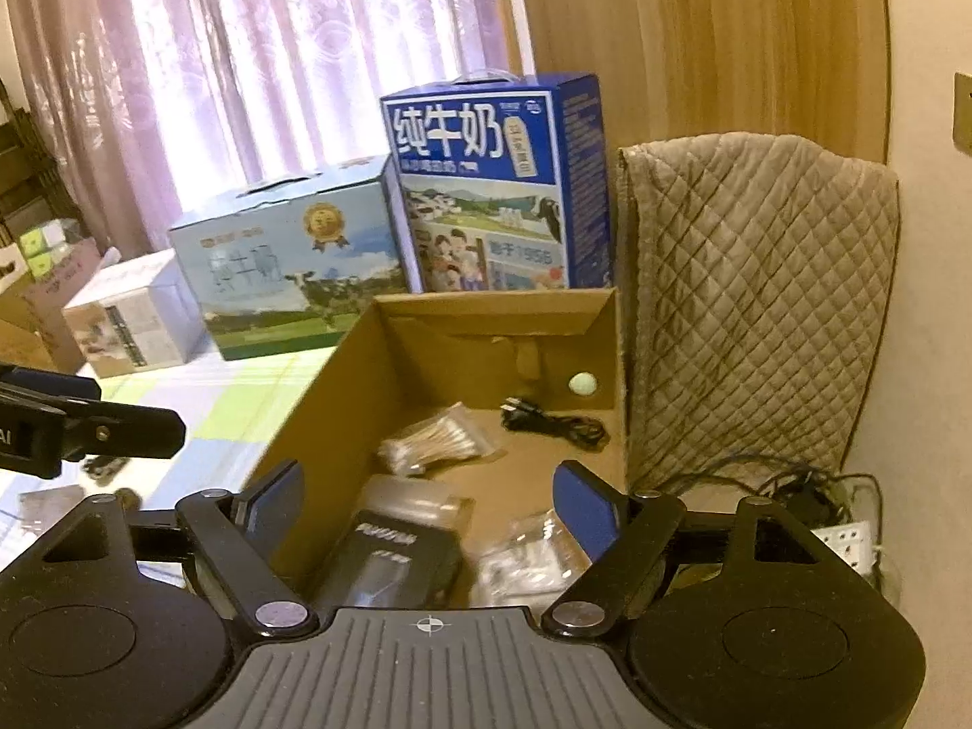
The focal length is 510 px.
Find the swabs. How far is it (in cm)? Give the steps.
Pixel: (436, 438)
Endpoints: (388, 472), (479, 428)
Size in the image = √((479 − 388)² + (472 − 428)²) = 101 px
Real size ≈ 9.0 cm
Distance = focal length × real size ÷ size in the image = 510 × 9.0 ÷ 101 = 45.4 cm
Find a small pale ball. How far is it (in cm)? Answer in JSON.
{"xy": [585, 382], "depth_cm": 43.6}
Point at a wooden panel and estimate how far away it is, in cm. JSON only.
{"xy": [702, 1], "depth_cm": 41.1}
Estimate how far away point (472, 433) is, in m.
0.447
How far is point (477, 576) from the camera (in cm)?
33.6
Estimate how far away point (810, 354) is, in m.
0.557
